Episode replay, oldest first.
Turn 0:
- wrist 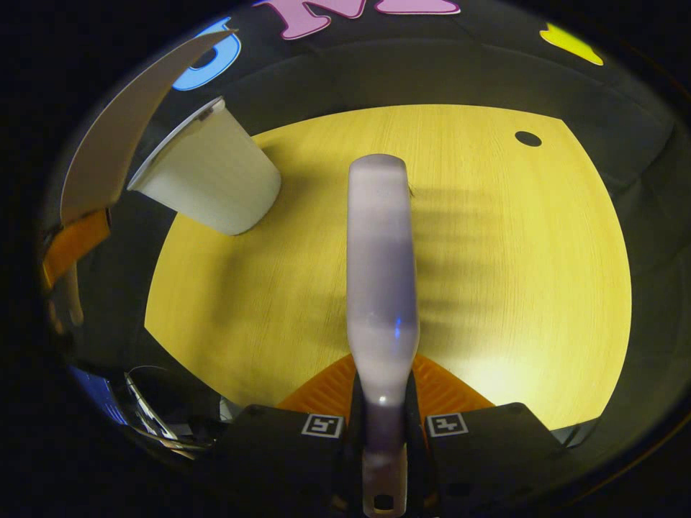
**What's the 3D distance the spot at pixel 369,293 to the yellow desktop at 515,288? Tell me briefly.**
6.3 inches or so.

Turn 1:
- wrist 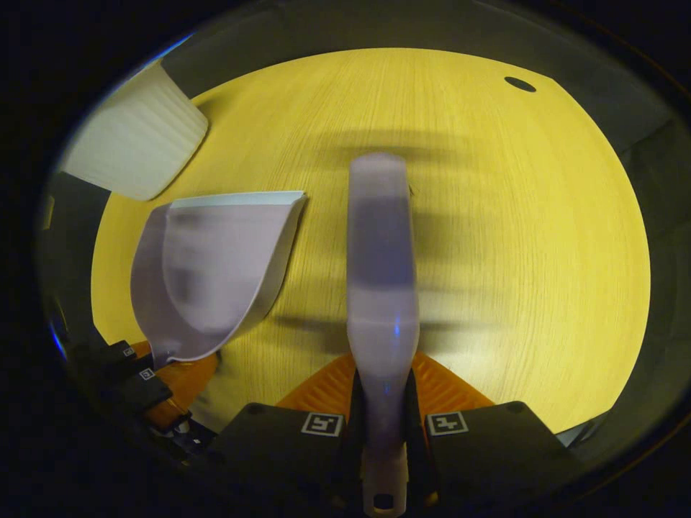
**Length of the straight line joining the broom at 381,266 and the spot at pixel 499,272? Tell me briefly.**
Looks like 4.1 inches.

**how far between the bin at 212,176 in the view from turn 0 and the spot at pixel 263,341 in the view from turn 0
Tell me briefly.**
Estimated: 8.7 inches.

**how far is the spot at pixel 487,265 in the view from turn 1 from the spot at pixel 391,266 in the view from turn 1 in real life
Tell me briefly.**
Around 3.6 inches, point to point.

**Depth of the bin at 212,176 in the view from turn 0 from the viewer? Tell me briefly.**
Maybe 8.3 inches.

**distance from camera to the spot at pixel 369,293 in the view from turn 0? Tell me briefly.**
Its depth is about 3.9 inches.

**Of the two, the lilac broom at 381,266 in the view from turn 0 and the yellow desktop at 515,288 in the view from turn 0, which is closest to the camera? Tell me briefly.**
The lilac broom is closer.

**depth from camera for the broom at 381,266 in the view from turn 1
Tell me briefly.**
Around 4.1 inches.

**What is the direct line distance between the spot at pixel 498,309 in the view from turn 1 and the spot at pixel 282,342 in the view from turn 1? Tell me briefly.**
The distance is about 6.6 inches.

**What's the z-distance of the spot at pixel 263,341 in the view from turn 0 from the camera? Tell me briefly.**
9.7 inches, roughly.

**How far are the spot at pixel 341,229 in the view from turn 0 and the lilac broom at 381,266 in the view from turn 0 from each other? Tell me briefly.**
Just about 5.9 inches.

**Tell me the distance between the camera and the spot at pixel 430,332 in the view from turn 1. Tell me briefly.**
About 5.8 inches from the camera.

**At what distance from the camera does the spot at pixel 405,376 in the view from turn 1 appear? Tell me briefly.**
About 3.8 inches.

